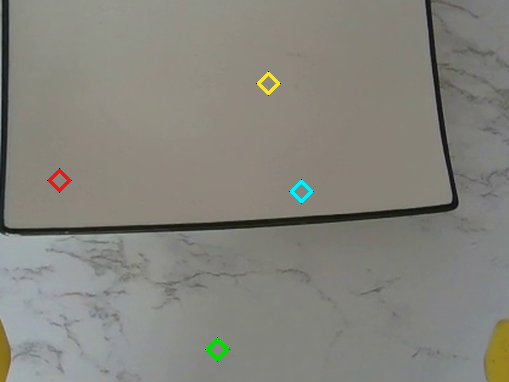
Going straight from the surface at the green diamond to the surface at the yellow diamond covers 14.0 cm.
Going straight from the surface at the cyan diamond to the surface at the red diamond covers 12.4 cm.
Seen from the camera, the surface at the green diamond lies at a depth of 23.8 cm.
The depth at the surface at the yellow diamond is 25.4 cm.
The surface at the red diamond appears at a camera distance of 23.8 cm.
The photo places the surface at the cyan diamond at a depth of 25.0 cm.
